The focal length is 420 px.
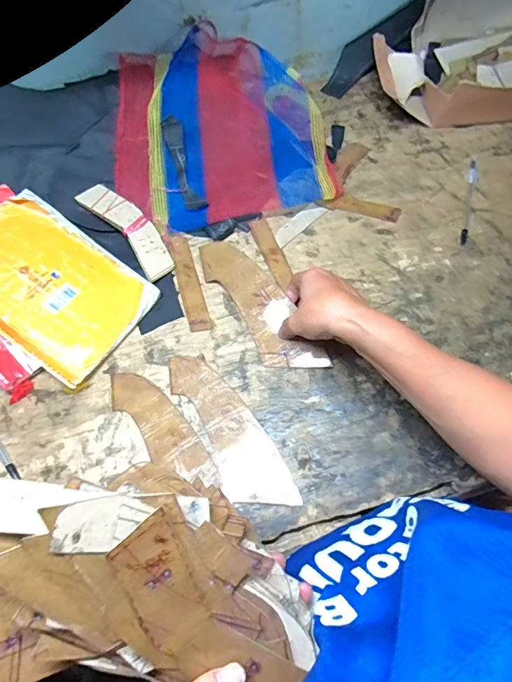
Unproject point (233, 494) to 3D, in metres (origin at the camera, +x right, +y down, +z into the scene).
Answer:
(-0.021, 0.148, 0.402)

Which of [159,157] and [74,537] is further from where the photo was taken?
[159,157]

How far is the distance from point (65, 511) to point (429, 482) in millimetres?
329

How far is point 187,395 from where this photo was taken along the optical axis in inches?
17.51

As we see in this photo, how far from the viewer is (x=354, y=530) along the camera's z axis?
1.142 ft

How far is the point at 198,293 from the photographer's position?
1.635 ft

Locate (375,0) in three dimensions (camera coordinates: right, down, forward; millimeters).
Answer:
(170, -485, 592)

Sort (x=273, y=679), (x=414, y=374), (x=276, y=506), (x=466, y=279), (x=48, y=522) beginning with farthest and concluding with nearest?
(x=466, y=279), (x=276, y=506), (x=414, y=374), (x=273, y=679), (x=48, y=522)

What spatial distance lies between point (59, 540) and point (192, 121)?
51.2 cm

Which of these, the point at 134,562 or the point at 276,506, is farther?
the point at 276,506

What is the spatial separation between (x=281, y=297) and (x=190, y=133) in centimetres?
26.3

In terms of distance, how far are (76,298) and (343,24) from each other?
54.9cm

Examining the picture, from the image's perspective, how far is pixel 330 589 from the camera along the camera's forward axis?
0.295 metres

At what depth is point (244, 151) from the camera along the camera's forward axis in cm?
55.3

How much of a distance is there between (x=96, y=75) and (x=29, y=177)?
18.8cm

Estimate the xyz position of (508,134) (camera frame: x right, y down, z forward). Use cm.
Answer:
(35.4, -29.0, 58.5)

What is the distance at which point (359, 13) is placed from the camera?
60.4cm

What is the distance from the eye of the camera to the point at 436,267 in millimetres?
503

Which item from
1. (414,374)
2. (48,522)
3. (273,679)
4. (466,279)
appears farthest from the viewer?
(466,279)

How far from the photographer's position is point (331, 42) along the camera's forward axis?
0.626 meters

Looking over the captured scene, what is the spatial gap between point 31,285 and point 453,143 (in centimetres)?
58.2

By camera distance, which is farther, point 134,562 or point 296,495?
point 296,495

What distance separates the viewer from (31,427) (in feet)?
1.435
